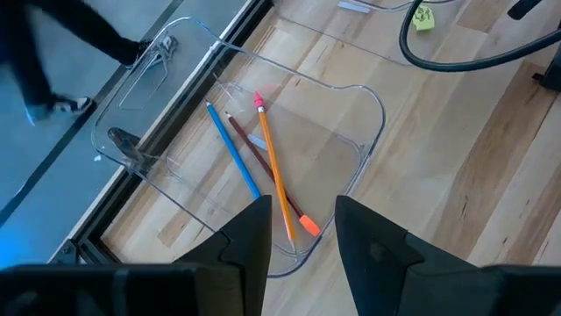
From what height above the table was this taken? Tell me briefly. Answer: The camera is 12.5 inches above the table.
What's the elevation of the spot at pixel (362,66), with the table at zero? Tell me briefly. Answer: Relative to the table, the height of the spot at pixel (362,66) is 0.0 inches.
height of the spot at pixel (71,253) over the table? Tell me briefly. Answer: Measured up from the table, the spot at pixel (71,253) is at 0.7 inches.
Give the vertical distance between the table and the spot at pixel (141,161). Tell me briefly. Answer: The spot at pixel (141,161) is 0.8 inches above the table.
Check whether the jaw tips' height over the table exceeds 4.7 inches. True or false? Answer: True
